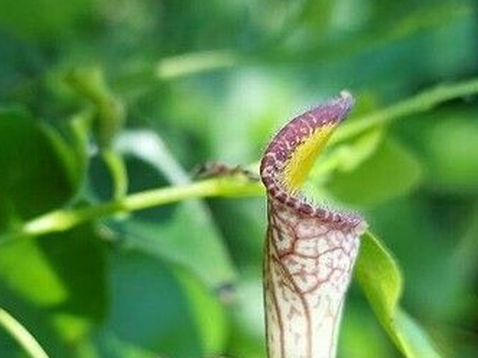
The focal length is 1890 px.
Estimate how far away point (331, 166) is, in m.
0.231
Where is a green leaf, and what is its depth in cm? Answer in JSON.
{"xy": [25, 269], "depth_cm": 23.4}
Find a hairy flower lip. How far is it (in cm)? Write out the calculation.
Position in the image: (293, 145)
Edge pixels: (305, 113), (306, 217)
Size in the image = sqrt((306 - 305)^2 + (217 - 113)^2) = 104 px
Real size: about 1.0 cm
Distance from the camera = focal length * real size / size in the image = 1890 * 1.0 / 104 = 18.2 cm
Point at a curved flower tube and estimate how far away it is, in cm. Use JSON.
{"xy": [293, 329], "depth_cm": 18.9}
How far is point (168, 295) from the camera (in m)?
0.257
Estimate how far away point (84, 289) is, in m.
0.237
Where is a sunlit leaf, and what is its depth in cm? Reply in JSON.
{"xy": [420, 344], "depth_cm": 21.1}
